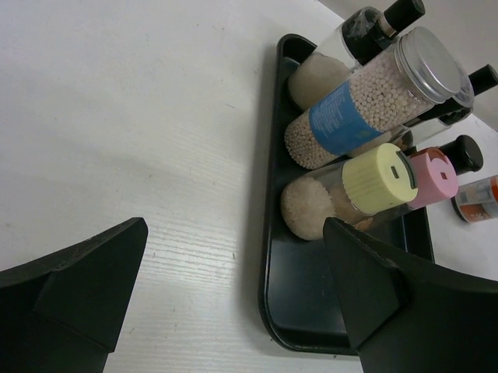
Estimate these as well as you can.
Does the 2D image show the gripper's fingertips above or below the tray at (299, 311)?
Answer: above
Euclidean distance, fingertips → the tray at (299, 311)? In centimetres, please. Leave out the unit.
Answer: 15.7
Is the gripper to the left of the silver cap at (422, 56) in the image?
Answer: yep
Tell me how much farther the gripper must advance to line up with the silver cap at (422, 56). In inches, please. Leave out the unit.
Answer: 4.7
